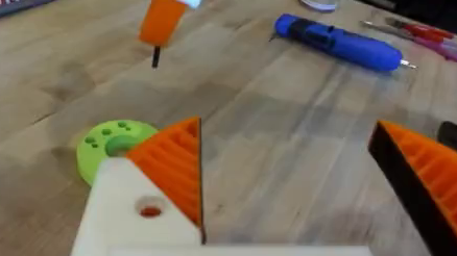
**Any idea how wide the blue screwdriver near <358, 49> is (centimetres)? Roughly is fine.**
4 cm

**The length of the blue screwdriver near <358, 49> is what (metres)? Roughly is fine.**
I'd put the blue screwdriver near <358, 49> at 0.25 m.

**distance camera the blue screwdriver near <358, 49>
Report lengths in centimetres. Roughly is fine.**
The depth is 60 cm.

